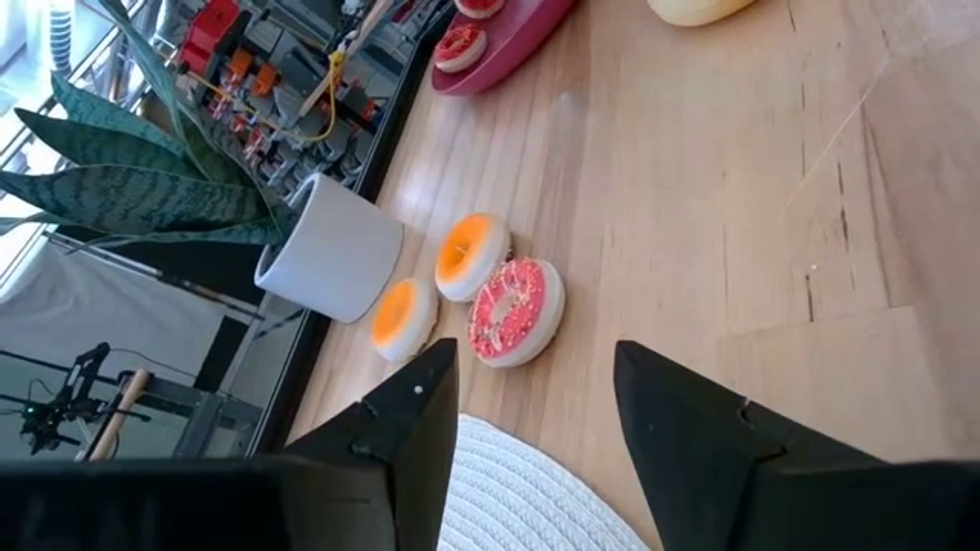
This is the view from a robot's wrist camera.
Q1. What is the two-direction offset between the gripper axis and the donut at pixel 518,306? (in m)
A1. Shift 0.001 meters to the left and 0.022 meters down.

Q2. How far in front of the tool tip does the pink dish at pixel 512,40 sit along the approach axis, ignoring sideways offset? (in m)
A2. 0.264 meters.

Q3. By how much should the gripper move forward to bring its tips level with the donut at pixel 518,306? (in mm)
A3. I'd say 86 millimeters.

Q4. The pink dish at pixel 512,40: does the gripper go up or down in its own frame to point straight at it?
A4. You'd move up.

